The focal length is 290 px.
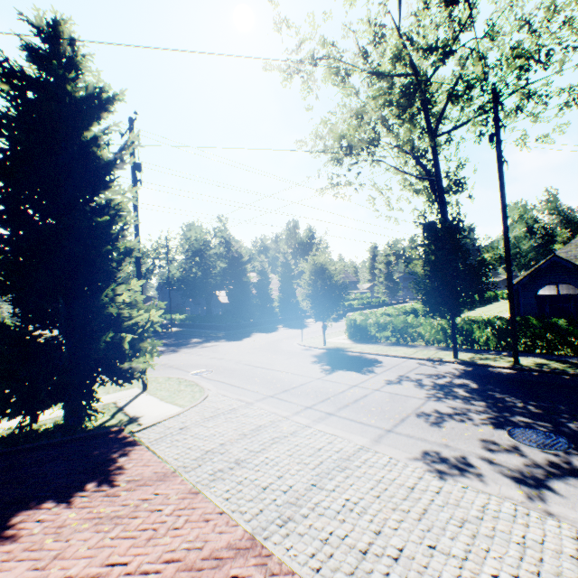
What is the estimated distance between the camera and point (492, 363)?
1279 centimetres

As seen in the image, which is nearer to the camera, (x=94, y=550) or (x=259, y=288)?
(x=94, y=550)

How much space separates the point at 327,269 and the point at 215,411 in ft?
41.0

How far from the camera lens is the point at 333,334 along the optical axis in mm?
24781

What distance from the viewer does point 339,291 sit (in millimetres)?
18906

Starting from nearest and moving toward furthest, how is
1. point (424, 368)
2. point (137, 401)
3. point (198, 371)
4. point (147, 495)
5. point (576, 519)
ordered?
1. point (576, 519)
2. point (147, 495)
3. point (137, 401)
4. point (424, 368)
5. point (198, 371)

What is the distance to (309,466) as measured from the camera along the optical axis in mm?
6055

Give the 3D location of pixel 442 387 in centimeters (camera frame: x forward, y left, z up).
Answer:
(1041, -552, -356)

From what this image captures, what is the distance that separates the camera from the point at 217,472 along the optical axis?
613 cm

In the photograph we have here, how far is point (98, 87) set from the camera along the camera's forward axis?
866 cm

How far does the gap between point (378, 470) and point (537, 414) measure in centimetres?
541

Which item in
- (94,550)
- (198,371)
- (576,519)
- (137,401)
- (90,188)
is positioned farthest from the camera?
(198,371)

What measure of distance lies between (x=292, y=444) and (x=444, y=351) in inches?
475

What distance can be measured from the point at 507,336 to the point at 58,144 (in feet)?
64.6

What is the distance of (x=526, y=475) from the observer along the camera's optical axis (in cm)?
542

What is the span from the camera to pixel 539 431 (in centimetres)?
698

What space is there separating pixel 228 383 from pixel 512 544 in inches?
409

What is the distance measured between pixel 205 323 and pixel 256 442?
30856mm

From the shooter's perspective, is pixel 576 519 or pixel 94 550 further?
pixel 576 519

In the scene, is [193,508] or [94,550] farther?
[193,508]

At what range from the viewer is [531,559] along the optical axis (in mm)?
3748

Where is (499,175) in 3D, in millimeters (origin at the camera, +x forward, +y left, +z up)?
(12594, -9190, 4939)

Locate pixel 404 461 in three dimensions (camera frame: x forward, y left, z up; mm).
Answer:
(6070, -2419, -3633)
